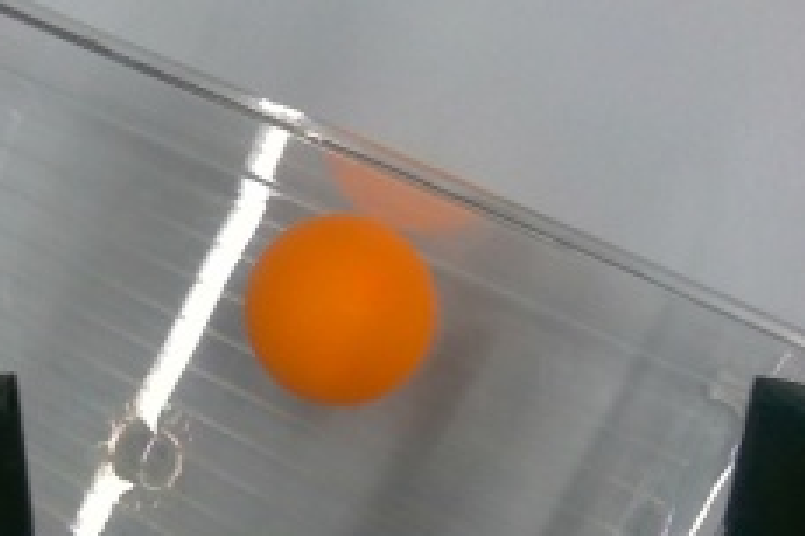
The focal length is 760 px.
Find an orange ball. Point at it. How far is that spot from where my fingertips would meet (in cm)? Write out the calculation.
Where the fingertips would meet: at (376, 408), depth ≈ 11.4 cm
Orange ball: at (341, 296), depth ≈ 15.0 cm
Ahead = object depth − fingertip depth = 15.0 − 11.4 = 3.6 cm
Right of the fingertips ≈ -0.4 cm
Down from the fingertips ≈ -2.0 cm
Distance = √(ahead² + right² + down²) = √(3.6² + (-0.4)² + (-2.0)²) = 4.1 cm
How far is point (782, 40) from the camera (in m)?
0.169
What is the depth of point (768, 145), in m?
0.171
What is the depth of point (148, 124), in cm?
20.2
